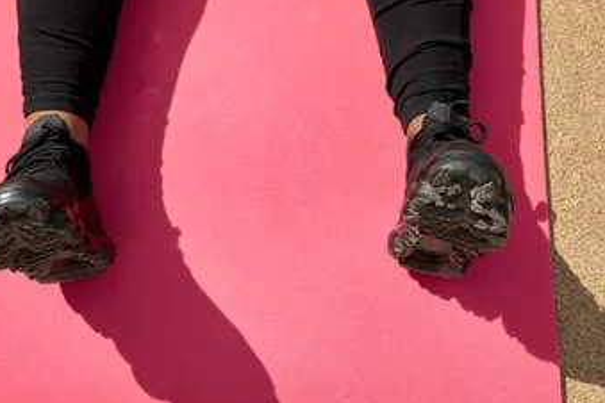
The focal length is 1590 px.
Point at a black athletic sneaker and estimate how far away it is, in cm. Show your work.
Pixel: (450, 198)
Edges: (443, 275), (454, 109)
Apparent span = sqrt((454 - 443)**2 + (275 - 109)**2) = 166 px
Actual span ~ 15.4 cm
Distance = focal length * actual span / apparent span = 1590 * 15.4 / 166 = 147.5 cm
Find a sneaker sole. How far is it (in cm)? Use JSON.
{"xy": [36, 238], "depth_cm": 147.9}
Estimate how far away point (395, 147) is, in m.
1.741
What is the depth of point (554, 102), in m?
1.789
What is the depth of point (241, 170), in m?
1.739
